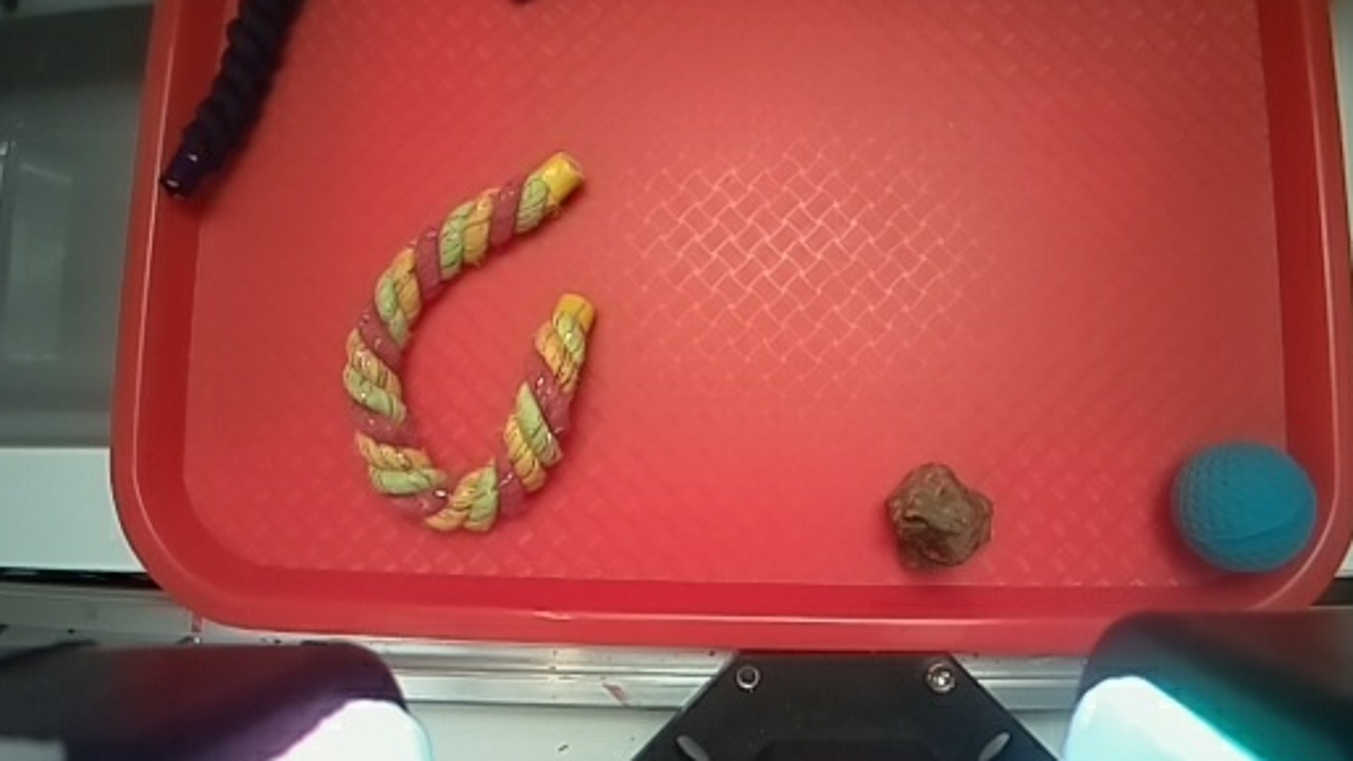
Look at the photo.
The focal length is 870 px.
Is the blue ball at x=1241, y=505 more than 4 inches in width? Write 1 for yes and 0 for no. 0
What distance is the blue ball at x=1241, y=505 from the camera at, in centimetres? 25.8 centimetres.
